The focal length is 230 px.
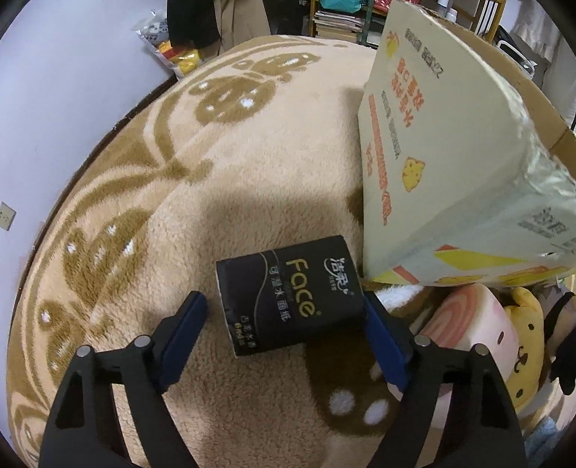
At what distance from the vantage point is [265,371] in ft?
0.341

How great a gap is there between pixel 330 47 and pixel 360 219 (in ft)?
0.983

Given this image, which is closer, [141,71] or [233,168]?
[233,168]

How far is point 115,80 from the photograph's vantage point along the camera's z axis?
21.48 inches

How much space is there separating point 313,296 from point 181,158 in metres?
0.145

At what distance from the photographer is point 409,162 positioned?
0.074m

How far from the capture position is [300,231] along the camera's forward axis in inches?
5.19

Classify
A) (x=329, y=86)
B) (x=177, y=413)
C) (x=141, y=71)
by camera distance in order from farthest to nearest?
1. (x=141, y=71)
2. (x=329, y=86)
3. (x=177, y=413)

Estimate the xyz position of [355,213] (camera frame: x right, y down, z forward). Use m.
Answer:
(0.042, -0.013, 0.137)

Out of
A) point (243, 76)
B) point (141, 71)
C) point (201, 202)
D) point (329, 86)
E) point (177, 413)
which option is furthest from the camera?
point (141, 71)

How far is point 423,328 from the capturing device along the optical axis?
10.9 cm

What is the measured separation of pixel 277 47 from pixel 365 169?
280mm

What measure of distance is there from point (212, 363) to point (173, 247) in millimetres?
72

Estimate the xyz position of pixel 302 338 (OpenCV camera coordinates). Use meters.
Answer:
(0.007, 0.046, 0.094)

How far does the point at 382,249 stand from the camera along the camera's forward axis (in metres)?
0.094

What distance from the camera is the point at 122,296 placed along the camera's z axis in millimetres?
114

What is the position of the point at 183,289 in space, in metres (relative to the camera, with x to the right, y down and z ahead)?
(-0.059, 0.032, 0.118)

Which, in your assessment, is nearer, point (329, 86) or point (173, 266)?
point (173, 266)

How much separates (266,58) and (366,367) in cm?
34.5

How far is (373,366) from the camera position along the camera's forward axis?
0.105 m

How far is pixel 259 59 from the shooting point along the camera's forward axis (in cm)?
24.0

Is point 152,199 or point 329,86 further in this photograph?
point 329,86

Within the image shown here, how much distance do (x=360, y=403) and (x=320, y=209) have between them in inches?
4.67
